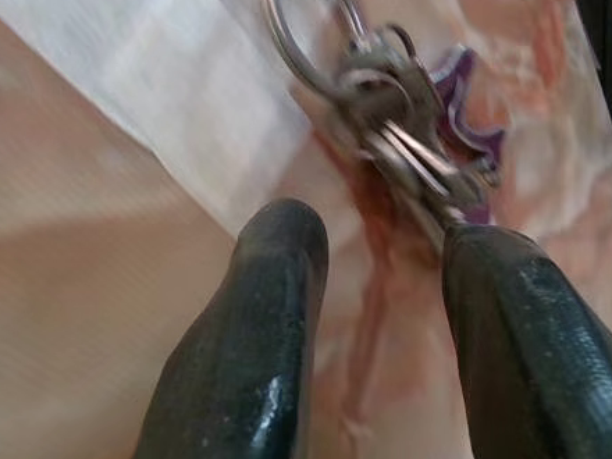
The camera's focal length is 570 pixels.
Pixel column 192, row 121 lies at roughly 0.104 metres from the camera.
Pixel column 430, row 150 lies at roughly 0.133 metres from the camera.
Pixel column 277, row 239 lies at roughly 0.086 metres from the camera.
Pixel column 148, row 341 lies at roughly 0.100 metres from the camera.
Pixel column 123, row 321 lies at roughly 0.096 metres from the camera.
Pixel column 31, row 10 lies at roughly 0.084 metres from the camera.
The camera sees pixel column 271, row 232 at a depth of 0.091 metres.
